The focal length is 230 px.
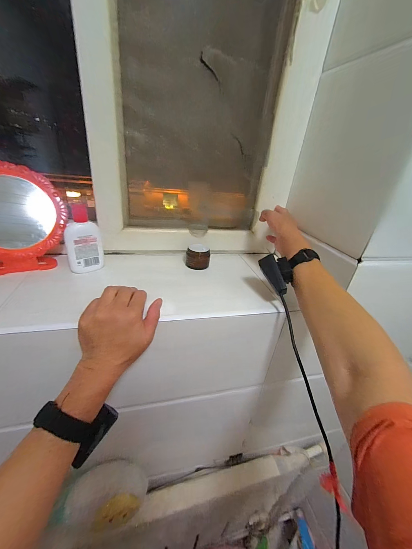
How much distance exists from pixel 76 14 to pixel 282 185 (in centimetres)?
46.1

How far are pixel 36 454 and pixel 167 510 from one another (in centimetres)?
48.9

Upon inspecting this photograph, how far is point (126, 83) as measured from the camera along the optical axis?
405mm

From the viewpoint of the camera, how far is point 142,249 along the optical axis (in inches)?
20.76

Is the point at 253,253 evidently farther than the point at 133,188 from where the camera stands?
Yes

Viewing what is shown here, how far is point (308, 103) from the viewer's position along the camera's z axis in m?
0.473

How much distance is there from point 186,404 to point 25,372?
61.8 centimetres

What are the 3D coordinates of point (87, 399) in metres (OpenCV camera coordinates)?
(-0.150, 0.159, 0.287)

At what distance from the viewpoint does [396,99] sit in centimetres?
43.1

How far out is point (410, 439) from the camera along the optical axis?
0.610 feet

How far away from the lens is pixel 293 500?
110.3 cm

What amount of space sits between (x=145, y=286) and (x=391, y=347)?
436 mm

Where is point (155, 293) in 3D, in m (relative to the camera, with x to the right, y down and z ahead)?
(-0.117, 0.043, 0.525)

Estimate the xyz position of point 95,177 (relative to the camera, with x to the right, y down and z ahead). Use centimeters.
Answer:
(-21.2, -18.6, 43.5)

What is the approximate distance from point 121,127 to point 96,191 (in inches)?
5.02

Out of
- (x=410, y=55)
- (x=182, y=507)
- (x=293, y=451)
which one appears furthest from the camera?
(x=293, y=451)

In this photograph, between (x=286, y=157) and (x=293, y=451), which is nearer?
(x=286, y=157)

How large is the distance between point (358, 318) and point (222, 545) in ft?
3.398

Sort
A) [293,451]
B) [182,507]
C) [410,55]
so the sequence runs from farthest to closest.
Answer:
[293,451] → [182,507] → [410,55]

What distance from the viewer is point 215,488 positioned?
58.0 centimetres

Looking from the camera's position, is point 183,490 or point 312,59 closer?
point 312,59

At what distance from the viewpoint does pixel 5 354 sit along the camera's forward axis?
74.9 cm

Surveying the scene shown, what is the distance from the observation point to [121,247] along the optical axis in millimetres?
505
